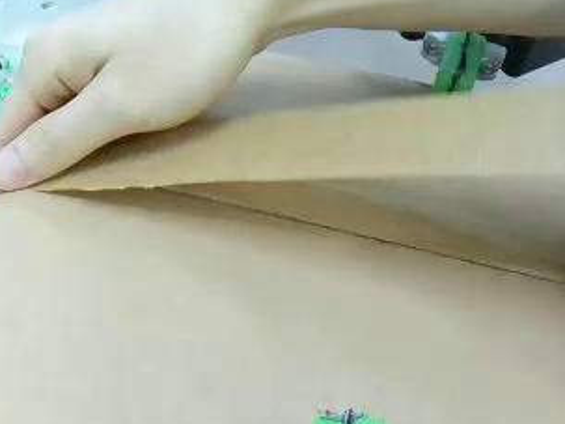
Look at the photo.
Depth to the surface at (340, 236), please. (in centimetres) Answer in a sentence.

Along the camera's viewing axis, the surface at (340, 236) is 23.1 cm out.

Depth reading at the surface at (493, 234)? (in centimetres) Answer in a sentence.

Seen from the camera, the surface at (493, 234) lies at a depth of 23.7 cm.

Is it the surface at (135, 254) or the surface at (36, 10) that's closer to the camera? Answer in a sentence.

Looking at the surface at (135, 254) and the surface at (36, 10), the camera sits closer to the surface at (135, 254).

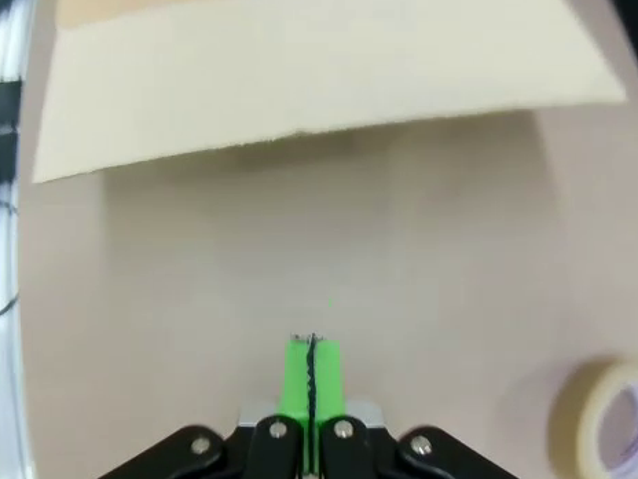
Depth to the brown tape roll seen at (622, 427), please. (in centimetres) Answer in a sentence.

Along the camera's viewing axis, the brown tape roll seen at (622, 427) is 34.4 cm out.

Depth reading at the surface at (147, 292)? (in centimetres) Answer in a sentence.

Seen from the camera, the surface at (147, 292) lies at a depth of 35.6 cm.

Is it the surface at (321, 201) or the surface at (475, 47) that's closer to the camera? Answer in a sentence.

Looking at the surface at (321, 201) and the surface at (475, 47), the camera sits closer to the surface at (475, 47).

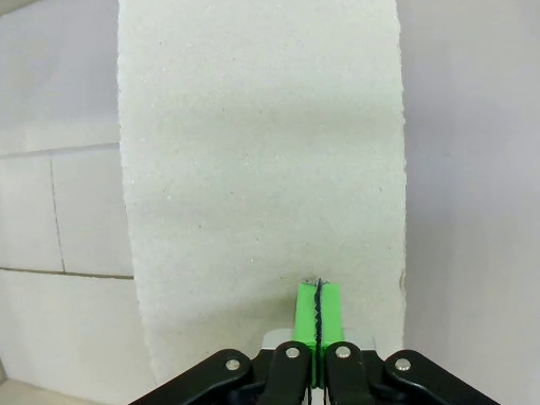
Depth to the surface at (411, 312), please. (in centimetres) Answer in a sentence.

Along the camera's viewing axis, the surface at (411, 312) is 23.9 cm out.

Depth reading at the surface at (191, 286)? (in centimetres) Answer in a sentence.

Seen from the camera, the surface at (191, 286) lies at a depth of 15.0 cm.

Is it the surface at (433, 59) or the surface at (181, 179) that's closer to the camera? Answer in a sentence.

Looking at the surface at (433, 59) and the surface at (181, 179), the camera sits closer to the surface at (181, 179).

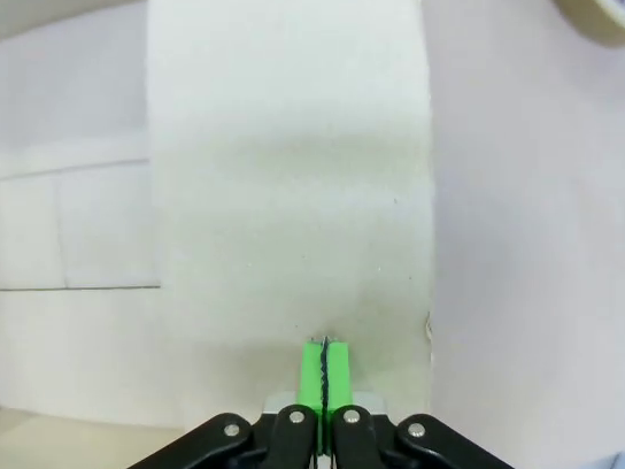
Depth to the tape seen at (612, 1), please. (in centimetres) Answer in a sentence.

Along the camera's viewing axis, the tape seen at (612, 1) is 21.8 cm out.

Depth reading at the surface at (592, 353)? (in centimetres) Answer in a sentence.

Seen from the camera, the surface at (592, 353) lies at a depth of 30.4 cm.

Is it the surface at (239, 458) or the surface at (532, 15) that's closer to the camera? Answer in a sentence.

Looking at the surface at (239, 458) and the surface at (532, 15), the camera sits closer to the surface at (239, 458).

